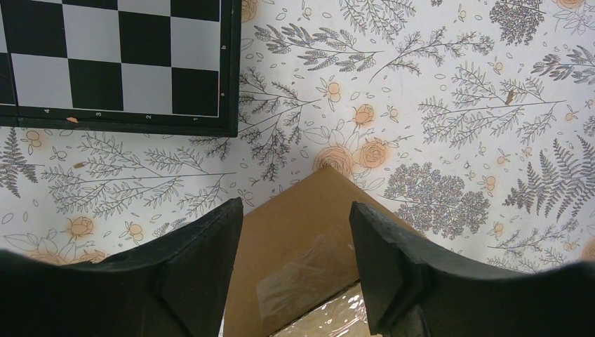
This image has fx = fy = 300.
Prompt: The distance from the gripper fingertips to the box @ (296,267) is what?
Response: 41 mm

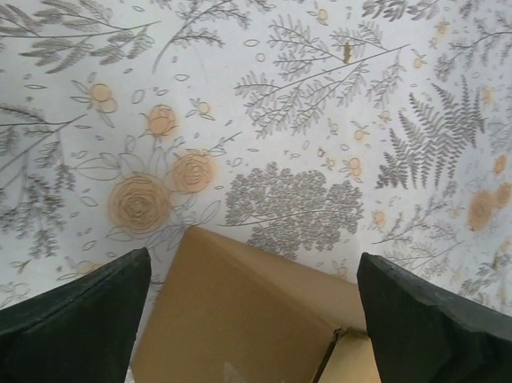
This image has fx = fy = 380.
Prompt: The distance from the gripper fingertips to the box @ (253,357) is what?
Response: 46 mm

